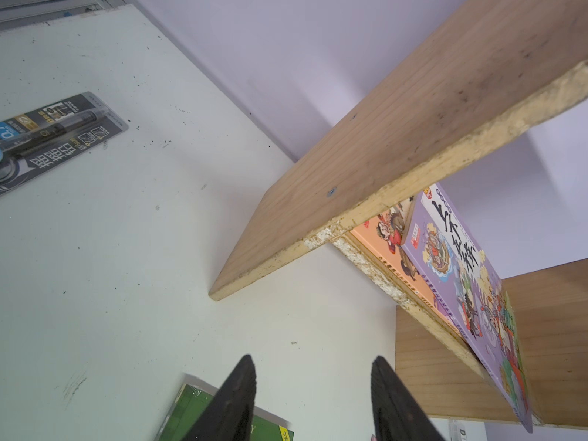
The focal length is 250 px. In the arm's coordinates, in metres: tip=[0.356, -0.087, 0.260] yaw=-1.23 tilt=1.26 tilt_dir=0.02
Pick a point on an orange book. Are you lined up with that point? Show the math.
Orange book: at (381, 232)
Going straight down, the gripper lands at: (136, 404)
Gap right in the image ≈ 0.077 m
Gap up in the image ≈ 0.099 m
Image right, in the arm's axes = (cos(yaw), sin(yaw)) = (cos(-1.23), sin(-1.23)) = (0.334, -0.942)
Image up, in the arm's axes = (-sin(yaw), cos(yaw)) = (0.942, 0.334)
Move = gap right × image right + gap up × image up = 0.077 × (0.334, -0.942) + 0.099 × (0.942, 0.334) = (0.119, -0.039) m
Goal = tip + move = (0.356, -0.087) + (0.119, -0.039) = (0.475, -0.126) m
Length of the move = √(0.119² + (-0.039)²) = 0.125 m
Lined up (within 0.02 m)? 0.125 ≥ 0.02, so no
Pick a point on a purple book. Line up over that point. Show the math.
Purple book: at (441, 247)
Going straight down, the gripper lands at: (136, 404)
Gap right in the image ≈ 0.175 m
Gap up in the image ≈ 0.123 m
Image right, in the arm's axes = (cos(yaw), sin(yaw)) = (cos(-1.23), sin(-1.23)) = (0.334, -0.942)
Image up, in the arm's axes = (-sin(yaw), cos(yaw)) = (0.942, 0.334)
Move = gap right × image right + gap up × image up = 0.175 × (0.334, -0.942) + 0.123 × (0.942, 0.334) = (0.174, -0.124) m
Goal = tip + move = (0.356, -0.087) + (0.174, -0.124) = (0.530, -0.211) m
Length of the move = √(0.174² + (-0.124)²) = 0.214 m
Already lined up (within 0.02 m)? 0.214 ≥ 0.02, so no
